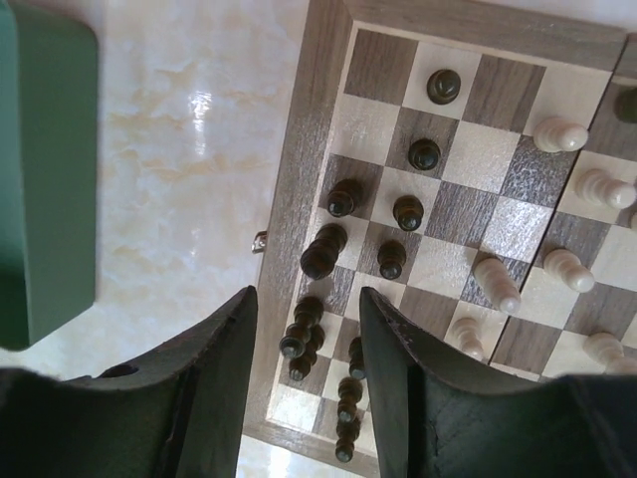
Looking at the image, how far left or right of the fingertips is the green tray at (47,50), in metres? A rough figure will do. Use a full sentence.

The off-center distance of the green tray at (47,50) from the gripper centerline is 0.14 metres to the left.

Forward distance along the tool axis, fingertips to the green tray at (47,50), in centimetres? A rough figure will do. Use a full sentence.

Along the tool axis, the green tray at (47,50) sits beyond the tool tip by 13 centimetres.

